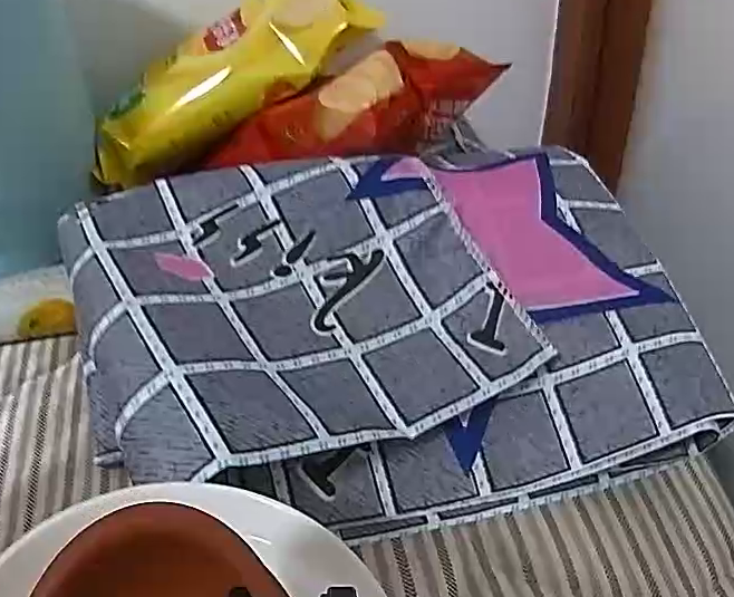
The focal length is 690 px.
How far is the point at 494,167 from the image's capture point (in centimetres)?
34.5

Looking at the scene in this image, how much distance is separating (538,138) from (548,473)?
0.385 m

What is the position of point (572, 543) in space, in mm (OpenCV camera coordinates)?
(82, 92, 246)

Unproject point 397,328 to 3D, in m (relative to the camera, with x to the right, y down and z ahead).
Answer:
(0.013, 0.012, 0.286)

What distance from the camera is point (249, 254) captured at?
296 millimetres

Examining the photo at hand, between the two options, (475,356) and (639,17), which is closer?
(475,356)

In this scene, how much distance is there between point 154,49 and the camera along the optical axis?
0.452 metres

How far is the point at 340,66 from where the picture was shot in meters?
0.375

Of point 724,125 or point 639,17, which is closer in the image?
point 724,125

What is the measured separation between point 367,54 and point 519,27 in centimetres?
22.8

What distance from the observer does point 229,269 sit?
11.46 inches

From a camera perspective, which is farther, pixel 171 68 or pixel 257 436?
pixel 171 68

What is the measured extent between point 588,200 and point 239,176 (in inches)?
6.67

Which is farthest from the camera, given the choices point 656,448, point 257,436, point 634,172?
point 634,172

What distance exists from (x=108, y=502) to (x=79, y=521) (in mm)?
10

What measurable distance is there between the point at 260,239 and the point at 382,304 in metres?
0.060

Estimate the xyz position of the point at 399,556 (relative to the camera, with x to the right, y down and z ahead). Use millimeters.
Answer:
(13, 93, 238)

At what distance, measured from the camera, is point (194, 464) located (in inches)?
7.87

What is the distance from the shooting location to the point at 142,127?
1.227 ft

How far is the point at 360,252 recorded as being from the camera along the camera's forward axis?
30.2cm

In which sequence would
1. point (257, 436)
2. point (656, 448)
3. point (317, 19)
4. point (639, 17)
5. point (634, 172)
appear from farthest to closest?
1. point (634, 172)
2. point (639, 17)
3. point (317, 19)
4. point (656, 448)
5. point (257, 436)

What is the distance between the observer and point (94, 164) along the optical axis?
373 mm

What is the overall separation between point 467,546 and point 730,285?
11.55 inches
